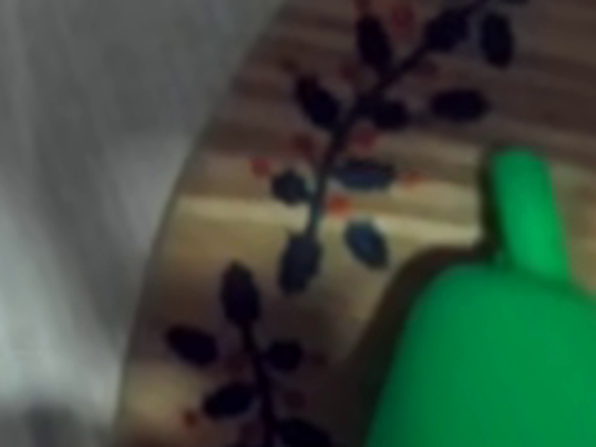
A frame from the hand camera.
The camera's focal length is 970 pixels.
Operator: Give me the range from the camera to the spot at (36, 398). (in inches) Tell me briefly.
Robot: From the lens, the spot at (36, 398) is about 6.2 inches away.
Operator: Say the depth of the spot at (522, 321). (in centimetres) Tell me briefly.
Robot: The spot at (522, 321) has a depth from the camera of 11.7 centimetres.
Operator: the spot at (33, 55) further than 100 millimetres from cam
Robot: Yes.
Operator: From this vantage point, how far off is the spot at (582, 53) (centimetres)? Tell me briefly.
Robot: The camera sees the spot at (582, 53) at a depth of 13.7 centimetres.
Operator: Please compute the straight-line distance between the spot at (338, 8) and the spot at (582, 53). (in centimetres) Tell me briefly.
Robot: As the crow flies, the spot at (338, 8) to the spot at (582, 53) is 3.6 centimetres.
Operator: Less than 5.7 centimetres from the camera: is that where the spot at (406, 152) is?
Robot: No.
